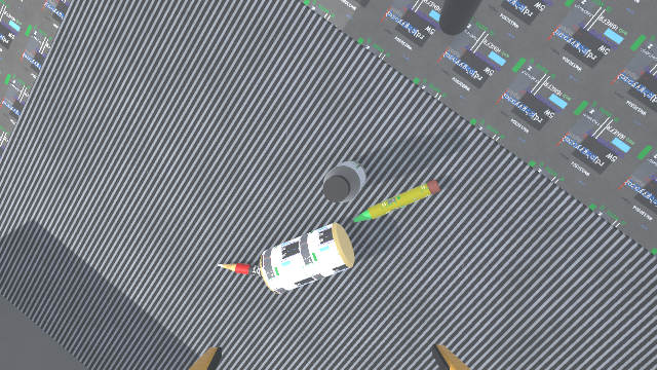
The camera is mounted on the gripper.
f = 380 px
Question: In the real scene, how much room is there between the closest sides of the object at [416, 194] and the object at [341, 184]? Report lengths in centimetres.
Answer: 2.9 cm.

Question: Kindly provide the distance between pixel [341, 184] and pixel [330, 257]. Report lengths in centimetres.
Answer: 12.1 cm.

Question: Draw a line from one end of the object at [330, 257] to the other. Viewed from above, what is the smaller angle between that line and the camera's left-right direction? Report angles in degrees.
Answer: 25 degrees.

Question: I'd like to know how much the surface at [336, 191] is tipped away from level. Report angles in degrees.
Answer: 0 degrees.

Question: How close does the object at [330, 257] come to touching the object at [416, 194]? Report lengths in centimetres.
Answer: 1.0 cm.

